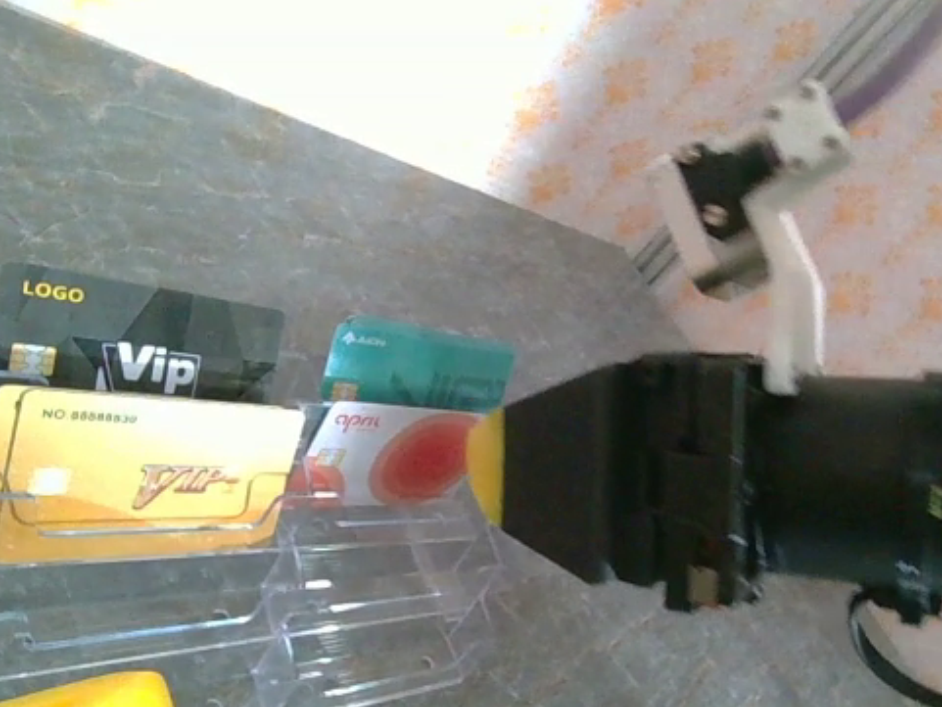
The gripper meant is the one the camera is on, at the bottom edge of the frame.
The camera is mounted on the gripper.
The left-right offset of the gold card at (94, 476) with respect to the end effector is 5.6 inches left.
The left-right offset of the teal card at (382, 363) with respect to the end effector is 2.9 inches left.
The left-right offset of the black card at (79, 329) with respect to the end effector is 5.7 inches left.
In the pointing direction, the distance still to close between the jaws and the gold card at (94, 476) is 5.0 inches.
